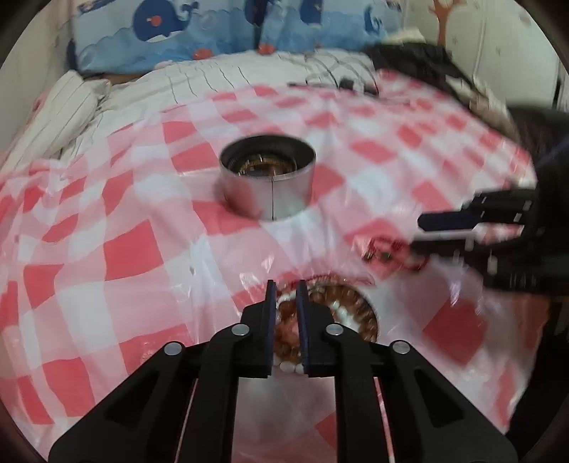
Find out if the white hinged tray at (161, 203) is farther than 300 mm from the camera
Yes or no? I can't see the white hinged tray here.
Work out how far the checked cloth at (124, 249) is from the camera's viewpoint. The checked cloth at (124, 249) sits about 158 mm away.
